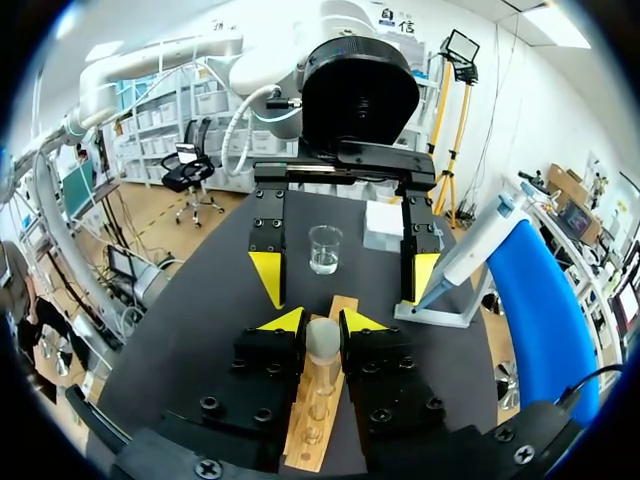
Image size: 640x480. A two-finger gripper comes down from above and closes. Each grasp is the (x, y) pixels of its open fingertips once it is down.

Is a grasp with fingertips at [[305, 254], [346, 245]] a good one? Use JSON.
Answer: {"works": true}

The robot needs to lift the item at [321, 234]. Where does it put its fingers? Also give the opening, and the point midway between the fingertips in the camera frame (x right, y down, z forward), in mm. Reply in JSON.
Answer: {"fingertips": [[303, 246], [345, 249]], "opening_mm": 83, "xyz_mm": [1, 29, 423]}

